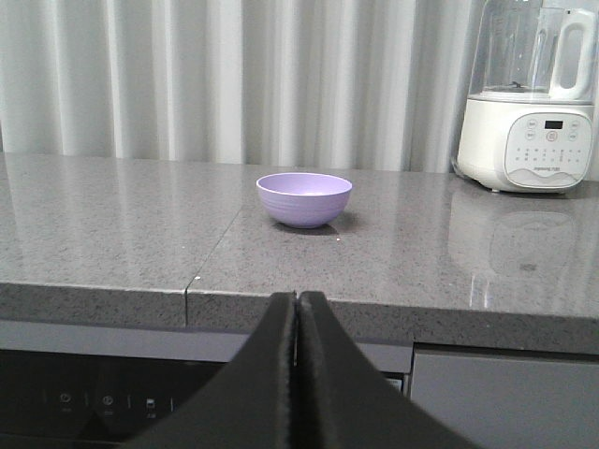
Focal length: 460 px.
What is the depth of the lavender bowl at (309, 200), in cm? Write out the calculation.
Actual span ~ 11.4 cm
Edges: (261, 200), (347, 200)
Span in pixels = 347 - 261 = 86 px
Depth = focal length * actual span / span in pixels = 460 * 11.4 / 86 = 61.0 cm
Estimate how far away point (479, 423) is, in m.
0.479
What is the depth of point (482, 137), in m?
0.860
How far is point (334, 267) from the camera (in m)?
0.513
